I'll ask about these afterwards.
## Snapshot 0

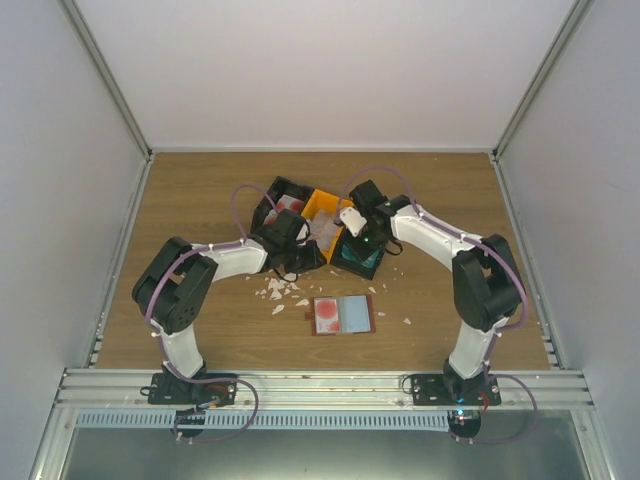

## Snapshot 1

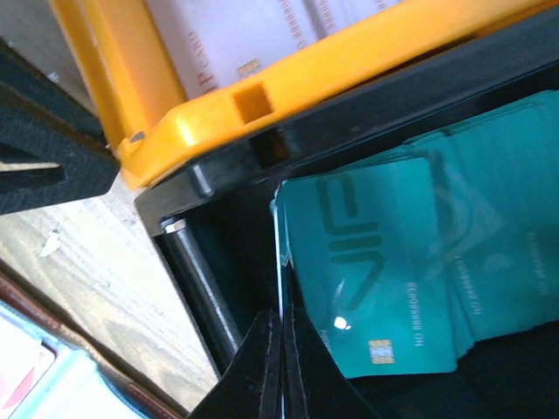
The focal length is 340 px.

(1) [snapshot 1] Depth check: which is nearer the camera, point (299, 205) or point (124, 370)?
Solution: Point (299, 205).
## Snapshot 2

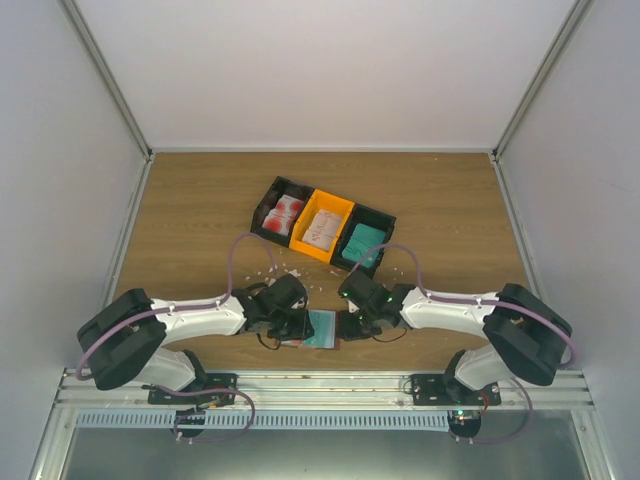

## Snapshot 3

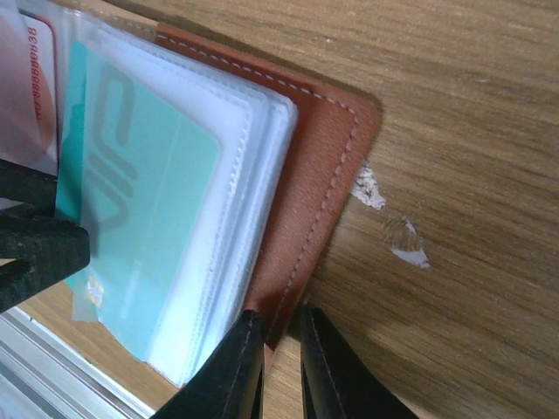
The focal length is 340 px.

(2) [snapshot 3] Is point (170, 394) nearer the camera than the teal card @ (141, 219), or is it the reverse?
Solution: The teal card @ (141, 219).
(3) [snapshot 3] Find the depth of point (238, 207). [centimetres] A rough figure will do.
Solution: 8 centimeters.
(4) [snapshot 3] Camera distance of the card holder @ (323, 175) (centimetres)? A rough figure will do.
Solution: 8 centimeters.
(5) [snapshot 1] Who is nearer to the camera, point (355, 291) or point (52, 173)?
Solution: Point (52, 173).
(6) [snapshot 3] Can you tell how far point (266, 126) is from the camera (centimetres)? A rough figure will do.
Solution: 7 centimeters.
